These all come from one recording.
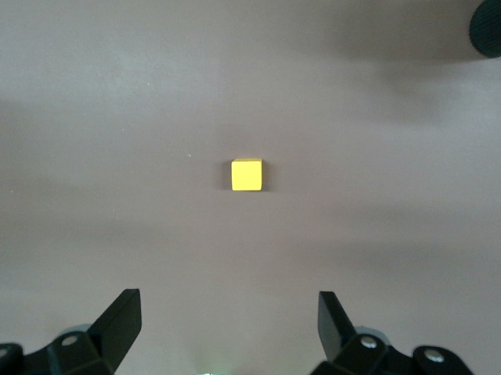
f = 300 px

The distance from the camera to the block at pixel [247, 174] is 0.507 m.
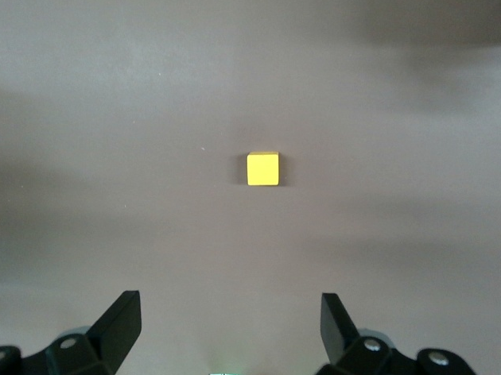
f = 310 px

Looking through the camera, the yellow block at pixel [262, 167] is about 0.490 m away.
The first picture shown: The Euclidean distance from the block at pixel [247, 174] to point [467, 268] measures 0.455 m.
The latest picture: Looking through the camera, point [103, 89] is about 0.539 m away.
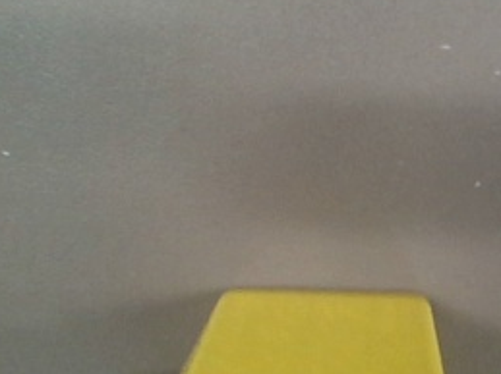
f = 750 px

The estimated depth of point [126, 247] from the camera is 0.181 m.
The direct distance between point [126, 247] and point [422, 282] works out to 0.070 m.
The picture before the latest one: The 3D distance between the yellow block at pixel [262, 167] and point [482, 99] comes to 0.365 m.
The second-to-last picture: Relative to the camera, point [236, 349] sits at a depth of 0.631 m.
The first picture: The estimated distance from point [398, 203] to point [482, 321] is 0.301 m.
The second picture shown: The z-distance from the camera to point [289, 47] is 0.493 m.
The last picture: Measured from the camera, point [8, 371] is 0.194 m away.
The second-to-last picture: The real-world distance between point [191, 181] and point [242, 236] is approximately 0.137 m.
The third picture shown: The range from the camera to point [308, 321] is 0.163 m.
